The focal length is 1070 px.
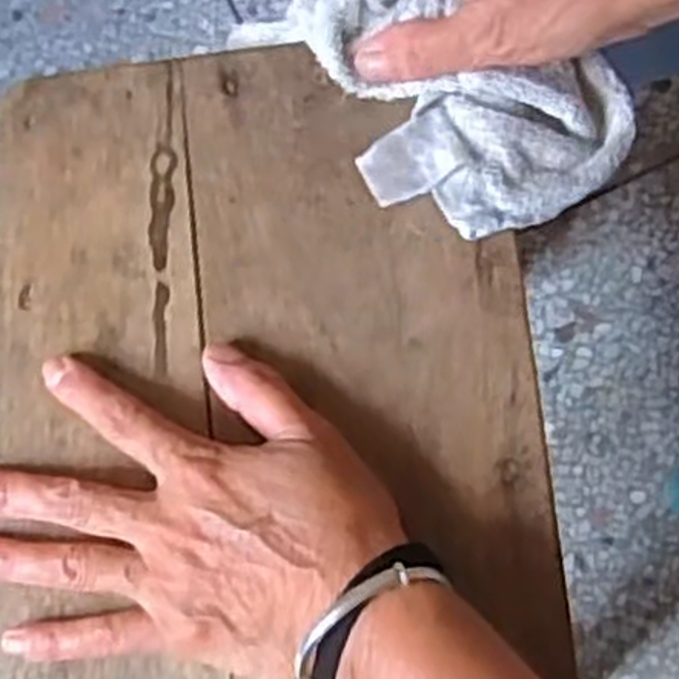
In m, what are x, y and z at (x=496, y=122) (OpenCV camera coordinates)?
(0.064, -0.088, 0.428)

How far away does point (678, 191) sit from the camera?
2.542 ft

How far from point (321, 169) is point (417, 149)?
4.0 cm

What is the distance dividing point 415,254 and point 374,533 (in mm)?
118

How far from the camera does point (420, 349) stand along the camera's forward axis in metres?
0.412

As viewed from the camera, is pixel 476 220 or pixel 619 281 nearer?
pixel 476 220

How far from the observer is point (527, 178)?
0.424m

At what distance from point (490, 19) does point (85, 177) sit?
0.177 m

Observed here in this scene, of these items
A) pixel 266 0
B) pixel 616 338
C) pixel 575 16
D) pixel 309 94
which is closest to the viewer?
pixel 575 16

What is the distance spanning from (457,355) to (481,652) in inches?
4.81

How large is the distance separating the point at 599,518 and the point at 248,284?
391mm

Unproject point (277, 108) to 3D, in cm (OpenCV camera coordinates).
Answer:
(-2.5, -9.5, 44.6)

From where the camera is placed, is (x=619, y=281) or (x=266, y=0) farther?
(x=266, y=0)

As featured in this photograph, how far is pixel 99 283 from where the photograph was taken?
0.434 metres

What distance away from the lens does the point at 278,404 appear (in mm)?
391

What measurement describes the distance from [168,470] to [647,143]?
0.532m

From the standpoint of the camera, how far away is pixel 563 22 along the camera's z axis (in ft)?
1.320

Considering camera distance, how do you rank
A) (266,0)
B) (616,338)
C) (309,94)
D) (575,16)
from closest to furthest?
(575,16)
(309,94)
(616,338)
(266,0)

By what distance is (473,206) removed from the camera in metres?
0.419

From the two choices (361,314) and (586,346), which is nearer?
(361,314)

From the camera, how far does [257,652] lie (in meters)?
0.371

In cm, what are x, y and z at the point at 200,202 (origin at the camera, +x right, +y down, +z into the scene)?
(-5.5, -5.6, 44.0)

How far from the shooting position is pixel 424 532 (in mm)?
395
